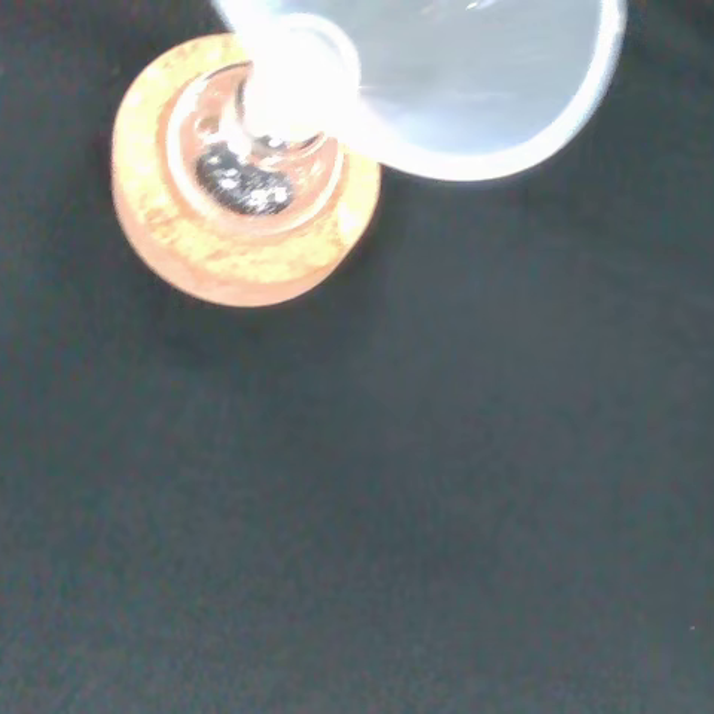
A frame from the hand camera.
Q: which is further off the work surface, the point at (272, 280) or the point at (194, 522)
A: point at (272, 280)
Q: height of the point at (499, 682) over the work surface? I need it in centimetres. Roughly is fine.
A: 0
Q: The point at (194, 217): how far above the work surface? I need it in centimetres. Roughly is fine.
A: 3
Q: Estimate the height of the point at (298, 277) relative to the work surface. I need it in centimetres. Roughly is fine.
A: 3
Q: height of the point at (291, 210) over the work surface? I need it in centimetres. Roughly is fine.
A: 3
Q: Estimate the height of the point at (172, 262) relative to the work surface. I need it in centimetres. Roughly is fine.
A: 2
